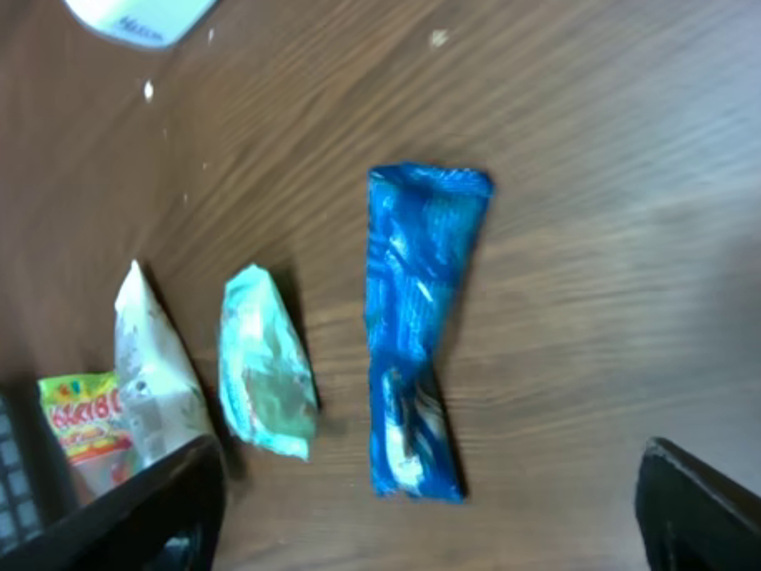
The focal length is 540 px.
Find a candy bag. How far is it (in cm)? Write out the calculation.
Position in the image: (427, 198)
Edge pixels: (407, 493), (431, 166)
Size in pixels = √((431 − 407)² + (493 − 166)²) = 328 px
Real size ≈ 17.6 cm
Depth = focal length × real size / size in pixels = 540 × 17.6 / 328 = 29.0 cm
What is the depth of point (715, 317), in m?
0.22
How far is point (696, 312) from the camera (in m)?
0.22
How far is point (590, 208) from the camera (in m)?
0.24
